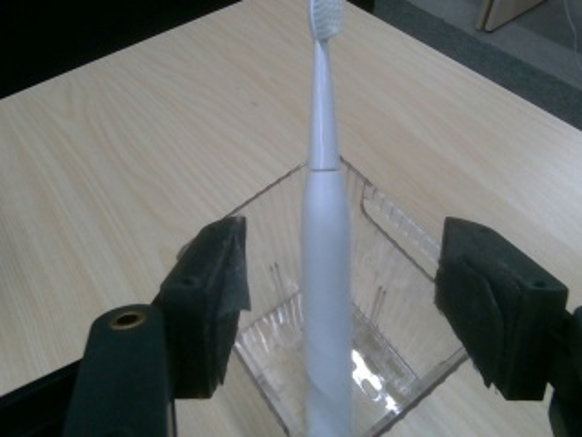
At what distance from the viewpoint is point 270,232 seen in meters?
0.210

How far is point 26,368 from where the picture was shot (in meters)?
0.261

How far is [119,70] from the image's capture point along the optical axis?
0.442 m

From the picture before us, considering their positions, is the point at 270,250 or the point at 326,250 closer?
the point at 326,250

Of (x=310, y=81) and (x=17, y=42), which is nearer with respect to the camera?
(x=310, y=81)

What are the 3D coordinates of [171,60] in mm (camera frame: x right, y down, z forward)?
(-132, -175, 444)

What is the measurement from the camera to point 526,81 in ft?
4.241

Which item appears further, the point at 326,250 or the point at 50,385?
the point at 326,250

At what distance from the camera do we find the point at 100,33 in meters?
0.530

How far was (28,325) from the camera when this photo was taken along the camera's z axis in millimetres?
278

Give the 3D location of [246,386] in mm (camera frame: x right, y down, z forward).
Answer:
(-27, 103, 243)

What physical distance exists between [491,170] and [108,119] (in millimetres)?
360

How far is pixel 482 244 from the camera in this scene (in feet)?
0.265

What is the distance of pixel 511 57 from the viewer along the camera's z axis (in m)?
1.350

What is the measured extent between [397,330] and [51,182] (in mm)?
312

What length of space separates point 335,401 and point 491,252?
0.451 feet

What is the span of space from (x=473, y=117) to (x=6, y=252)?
0.412 m

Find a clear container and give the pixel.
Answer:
[395,241]
